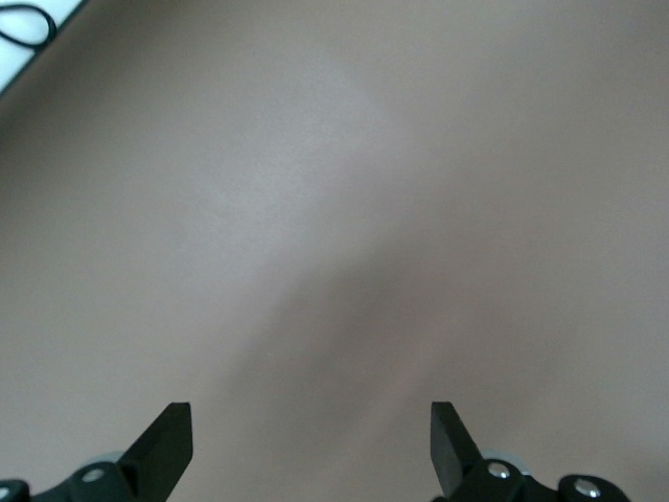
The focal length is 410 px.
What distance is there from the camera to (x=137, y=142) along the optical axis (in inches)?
15.93

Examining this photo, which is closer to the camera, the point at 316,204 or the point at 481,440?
the point at 316,204

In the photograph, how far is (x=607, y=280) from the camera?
0.46 metres

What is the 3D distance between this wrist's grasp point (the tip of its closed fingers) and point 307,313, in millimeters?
268

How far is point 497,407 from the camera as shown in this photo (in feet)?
1.50

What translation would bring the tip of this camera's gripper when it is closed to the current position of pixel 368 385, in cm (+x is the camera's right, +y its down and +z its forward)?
(4.4, 8.0, 27.8)

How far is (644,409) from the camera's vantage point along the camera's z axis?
47.5cm

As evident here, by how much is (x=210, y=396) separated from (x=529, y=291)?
0.37 meters

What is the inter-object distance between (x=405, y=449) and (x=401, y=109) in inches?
14.65

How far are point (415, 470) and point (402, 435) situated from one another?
0.144ft

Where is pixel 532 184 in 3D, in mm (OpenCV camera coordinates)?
(216, -79, 446)

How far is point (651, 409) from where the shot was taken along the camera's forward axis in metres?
0.48

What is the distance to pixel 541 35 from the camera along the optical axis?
43.7 centimetres

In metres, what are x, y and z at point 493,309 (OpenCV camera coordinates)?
(0.174, 0.060, 0.451)

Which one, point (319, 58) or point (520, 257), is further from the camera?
point (520, 257)

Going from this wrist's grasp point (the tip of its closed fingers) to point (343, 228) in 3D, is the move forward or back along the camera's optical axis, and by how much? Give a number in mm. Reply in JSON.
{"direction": "forward", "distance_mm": 265}

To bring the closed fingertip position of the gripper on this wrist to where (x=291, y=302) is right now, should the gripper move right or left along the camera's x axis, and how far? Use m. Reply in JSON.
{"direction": "left", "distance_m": 0.039}

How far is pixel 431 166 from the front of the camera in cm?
43.4

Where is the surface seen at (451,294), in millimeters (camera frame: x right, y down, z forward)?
(124, 43, 445)

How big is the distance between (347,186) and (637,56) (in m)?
0.36

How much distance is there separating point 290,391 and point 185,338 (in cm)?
12.4

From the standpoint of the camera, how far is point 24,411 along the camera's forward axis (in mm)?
410

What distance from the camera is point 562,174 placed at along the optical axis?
1.472 feet

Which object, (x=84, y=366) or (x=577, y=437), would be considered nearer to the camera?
(x=84, y=366)

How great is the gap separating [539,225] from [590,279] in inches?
3.47
